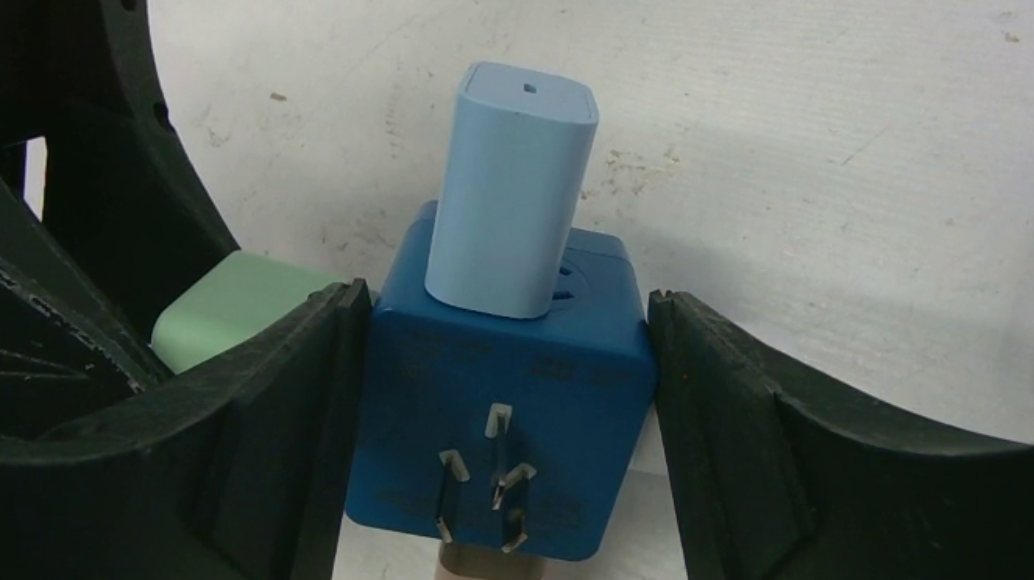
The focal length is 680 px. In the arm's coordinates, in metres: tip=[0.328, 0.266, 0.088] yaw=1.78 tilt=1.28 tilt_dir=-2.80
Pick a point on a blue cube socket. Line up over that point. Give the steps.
Blue cube socket: at (502, 410)
Going straight down, the gripper lands at: (509, 301)
Gap right in the image ≈ 0.002 m
Gap up in the image ≈ -0.024 m
Image right, in the arm's axes = (cos(yaw), sin(yaw)) = (cos(1.78), sin(1.78)) = (-0.208, 0.978)
Image up, in the arm's axes = (-sin(yaw), cos(yaw)) = (-0.978, -0.208)
Move = gap right * image right + gap up * image up = 0.002 * (-0.208, 0.978) + (-0.024) * (-0.978, -0.208) = (0.023, 0.007) m
New position = tip + move = (0.328, 0.266) + (0.023, 0.007) = (0.351, 0.273) m
Distance to move = sqrt(0.023^2 + 0.007^2) = 0.024 m
Lined up before moving (within 0.02 m)? 0.024 >= 0.02, so no
